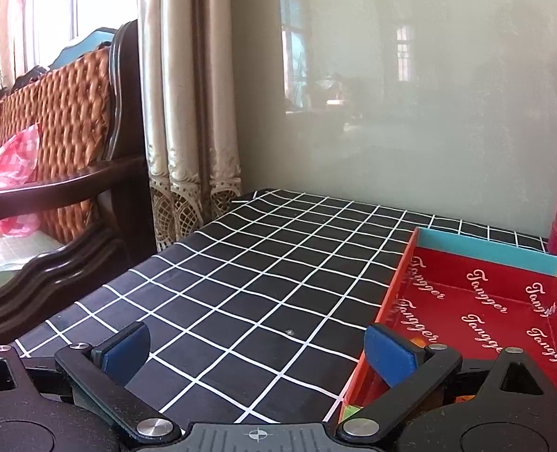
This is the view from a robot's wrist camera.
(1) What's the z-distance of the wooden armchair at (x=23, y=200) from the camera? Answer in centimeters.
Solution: 44.3 cm, roughly.
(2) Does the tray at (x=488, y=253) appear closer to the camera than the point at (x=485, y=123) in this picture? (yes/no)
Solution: yes
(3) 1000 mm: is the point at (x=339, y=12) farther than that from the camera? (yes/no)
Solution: no
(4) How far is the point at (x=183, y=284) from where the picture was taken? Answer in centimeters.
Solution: Depth: 33.7 cm.
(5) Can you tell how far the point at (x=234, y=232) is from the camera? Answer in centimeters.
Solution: Approximately 45.6 cm.
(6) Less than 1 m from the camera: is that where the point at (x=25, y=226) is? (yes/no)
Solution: yes
